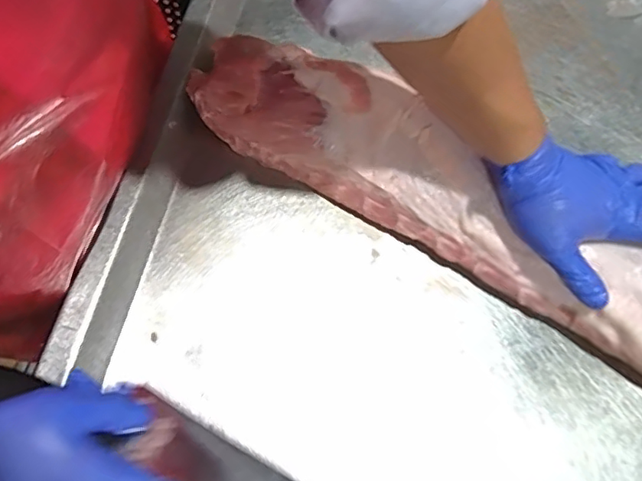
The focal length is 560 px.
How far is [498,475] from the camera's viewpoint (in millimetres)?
475

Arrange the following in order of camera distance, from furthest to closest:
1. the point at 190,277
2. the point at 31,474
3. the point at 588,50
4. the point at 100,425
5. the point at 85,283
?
the point at 588,50 > the point at 190,277 > the point at 85,283 > the point at 100,425 > the point at 31,474

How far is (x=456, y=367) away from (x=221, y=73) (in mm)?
325

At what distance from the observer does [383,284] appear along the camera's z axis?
52.5cm

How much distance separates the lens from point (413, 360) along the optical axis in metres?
0.510

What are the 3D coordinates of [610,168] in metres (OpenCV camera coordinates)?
(0.230, -0.062, 0.498)

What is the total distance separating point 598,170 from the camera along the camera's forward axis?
0.492 m

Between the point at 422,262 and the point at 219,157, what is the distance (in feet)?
0.685

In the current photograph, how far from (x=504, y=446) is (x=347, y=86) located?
1.037 feet

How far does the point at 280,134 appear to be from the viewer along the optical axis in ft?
1.646

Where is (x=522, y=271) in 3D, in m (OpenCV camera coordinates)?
(0.159, 0.022, 0.499)

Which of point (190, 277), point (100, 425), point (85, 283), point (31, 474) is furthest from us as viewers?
point (190, 277)

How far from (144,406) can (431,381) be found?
24.1 centimetres

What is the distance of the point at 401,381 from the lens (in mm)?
504

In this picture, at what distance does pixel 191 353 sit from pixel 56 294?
122mm

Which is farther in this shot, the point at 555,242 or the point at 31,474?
the point at 555,242

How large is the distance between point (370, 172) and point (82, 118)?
0.258 m

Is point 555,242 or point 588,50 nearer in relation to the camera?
point 555,242

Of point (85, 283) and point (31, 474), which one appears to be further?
point (85, 283)

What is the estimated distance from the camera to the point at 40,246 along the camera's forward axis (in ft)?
1.144

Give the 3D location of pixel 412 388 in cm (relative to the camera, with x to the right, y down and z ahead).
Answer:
(7.0, 11.9, 50.2)

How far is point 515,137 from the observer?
1.405 feet

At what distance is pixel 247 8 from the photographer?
0.589 m
